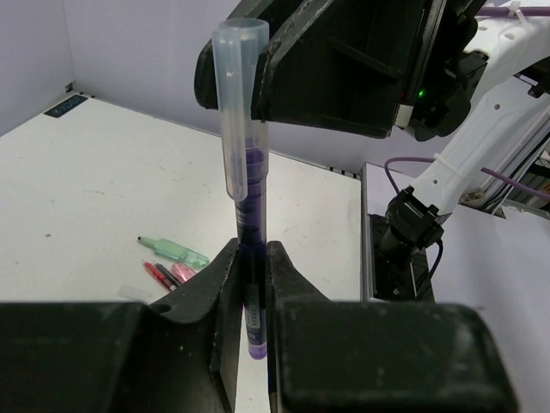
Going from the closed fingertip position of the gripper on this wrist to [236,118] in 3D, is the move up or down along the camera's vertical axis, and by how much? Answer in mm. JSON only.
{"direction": "up", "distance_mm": 39}

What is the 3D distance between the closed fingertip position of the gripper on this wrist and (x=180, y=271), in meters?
0.370

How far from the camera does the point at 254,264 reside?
4.73 inches

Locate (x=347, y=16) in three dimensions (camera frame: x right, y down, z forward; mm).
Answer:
(24, -57, 100)

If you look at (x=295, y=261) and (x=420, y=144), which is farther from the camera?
(x=420, y=144)

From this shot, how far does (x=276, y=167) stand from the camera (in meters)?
0.745

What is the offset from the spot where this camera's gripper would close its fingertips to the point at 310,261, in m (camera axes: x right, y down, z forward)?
(0.076, 0.071, 0.421)

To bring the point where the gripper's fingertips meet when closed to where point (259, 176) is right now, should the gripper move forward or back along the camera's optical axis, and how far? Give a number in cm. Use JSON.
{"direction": "back", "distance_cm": 5.2}

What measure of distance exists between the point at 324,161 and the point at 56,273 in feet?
2.021

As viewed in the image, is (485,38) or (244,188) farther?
(485,38)

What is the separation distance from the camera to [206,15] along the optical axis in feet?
2.223

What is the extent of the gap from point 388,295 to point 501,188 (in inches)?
18.29

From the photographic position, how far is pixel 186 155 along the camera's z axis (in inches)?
27.77

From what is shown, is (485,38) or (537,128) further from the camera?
(537,128)

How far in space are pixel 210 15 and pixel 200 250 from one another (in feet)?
1.571

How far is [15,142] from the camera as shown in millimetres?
618

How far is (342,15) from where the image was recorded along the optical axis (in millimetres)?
96

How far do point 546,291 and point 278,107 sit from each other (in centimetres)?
80.8

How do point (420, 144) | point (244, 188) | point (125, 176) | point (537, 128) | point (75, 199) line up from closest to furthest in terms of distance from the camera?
1. point (244, 188)
2. point (75, 199)
3. point (125, 176)
4. point (537, 128)
5. point (420, 144)

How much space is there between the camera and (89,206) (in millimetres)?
550

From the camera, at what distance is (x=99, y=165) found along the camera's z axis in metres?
0.624

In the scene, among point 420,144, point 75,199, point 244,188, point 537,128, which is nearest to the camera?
point 244,188

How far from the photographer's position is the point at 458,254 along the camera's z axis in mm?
675

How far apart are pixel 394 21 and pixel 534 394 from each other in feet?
1.977

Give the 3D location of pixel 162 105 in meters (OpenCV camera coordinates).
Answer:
(-0.258, -0.254, 0.821)

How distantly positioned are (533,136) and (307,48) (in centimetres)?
79.2

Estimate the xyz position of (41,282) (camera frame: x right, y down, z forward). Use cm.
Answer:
(-29.9, 9.6, 44.0)
